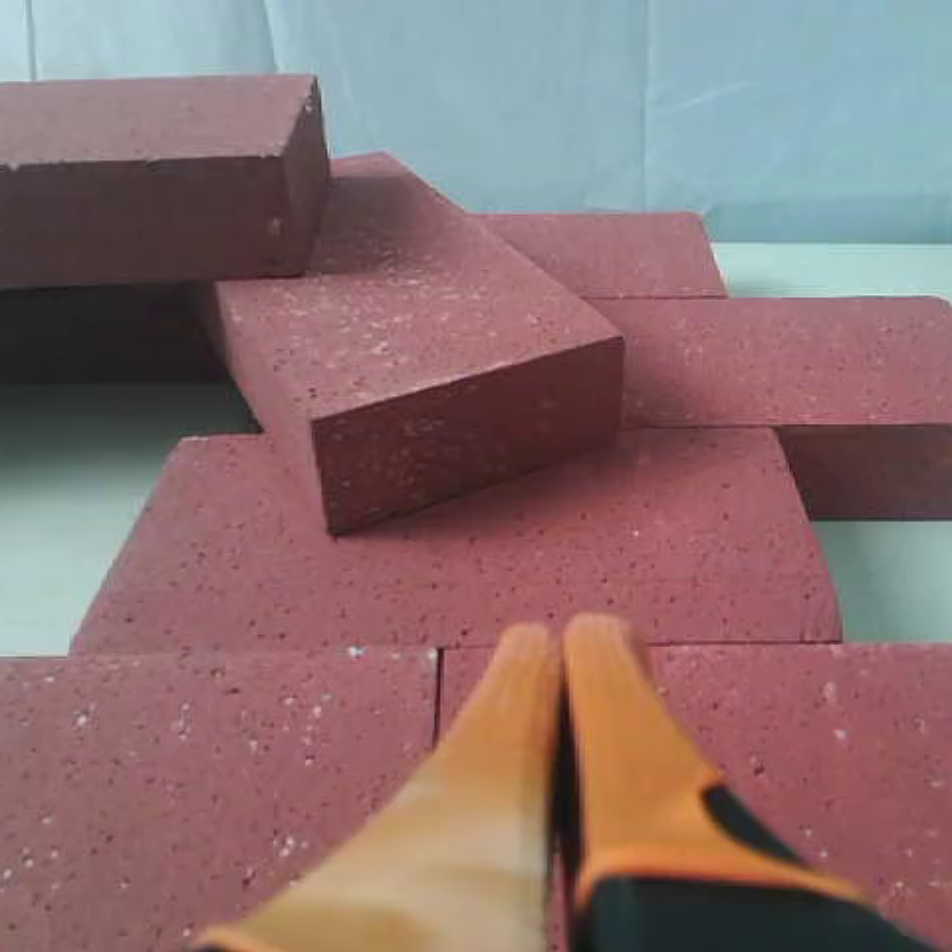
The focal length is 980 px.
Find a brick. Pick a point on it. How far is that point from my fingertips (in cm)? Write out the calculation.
Where the fingertips would meet: pixel (567, 694), depth ~ 12.0 cm
Brick: pixel (675, 526), depth ~ 34.2 cm
Forward = object depth - fingertip depth = 34.2 - 12.0 = 22.2 cm
Right of the fingertips ~ 3.7 cm
Down from the fingertips ~ 0.0 cm
Total distance = sqrt(forward**2 + right**2 + down**2) = sqrt(22.2**2 + 3.7**2 + 0.0**2) = 22.5 cm
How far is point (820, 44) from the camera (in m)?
0.64
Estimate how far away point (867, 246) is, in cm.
67.2
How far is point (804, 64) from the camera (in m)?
0.64
